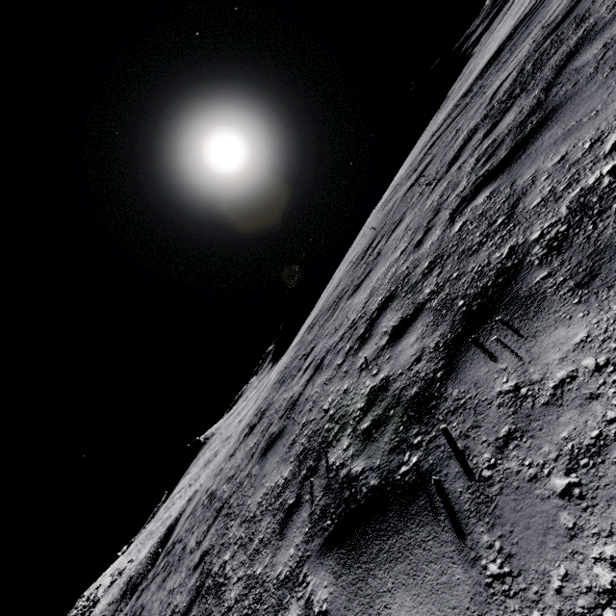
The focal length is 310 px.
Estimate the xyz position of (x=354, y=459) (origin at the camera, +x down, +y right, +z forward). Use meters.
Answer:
(1.34, 0.41, 2.73)

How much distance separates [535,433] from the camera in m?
1.44

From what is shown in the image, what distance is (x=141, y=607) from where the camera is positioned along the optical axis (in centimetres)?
916

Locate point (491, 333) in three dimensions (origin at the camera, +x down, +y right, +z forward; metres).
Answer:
(0.18, 1.26, 2.12)

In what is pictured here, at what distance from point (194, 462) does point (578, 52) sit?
277ft

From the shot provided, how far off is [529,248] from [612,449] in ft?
5.20

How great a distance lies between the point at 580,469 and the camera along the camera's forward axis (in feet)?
3.93

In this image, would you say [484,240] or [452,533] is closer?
[452,533]

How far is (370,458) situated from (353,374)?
4.80 ft

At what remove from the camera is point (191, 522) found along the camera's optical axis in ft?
35.0

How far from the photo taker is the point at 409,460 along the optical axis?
2.10 metres

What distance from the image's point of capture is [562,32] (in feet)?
16.0

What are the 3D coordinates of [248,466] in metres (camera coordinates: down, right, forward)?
(3.45, -1.29, 6.71)

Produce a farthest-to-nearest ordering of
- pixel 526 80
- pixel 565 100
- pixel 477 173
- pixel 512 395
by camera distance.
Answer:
1. pixel 526 80
2. pixel 477 173
3. pixel 565 100
4. pixel 512 395

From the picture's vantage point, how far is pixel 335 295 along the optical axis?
1063cm

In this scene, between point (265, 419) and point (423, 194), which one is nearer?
point (423, 194)

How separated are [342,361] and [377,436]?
2.17m

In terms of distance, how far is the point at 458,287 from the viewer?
9.47 feet

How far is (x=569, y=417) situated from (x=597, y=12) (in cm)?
576

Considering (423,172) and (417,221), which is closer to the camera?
(417,221)

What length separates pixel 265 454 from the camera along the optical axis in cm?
590

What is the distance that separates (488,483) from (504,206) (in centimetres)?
263

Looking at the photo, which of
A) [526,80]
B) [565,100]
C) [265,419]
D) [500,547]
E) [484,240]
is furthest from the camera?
[265,419]
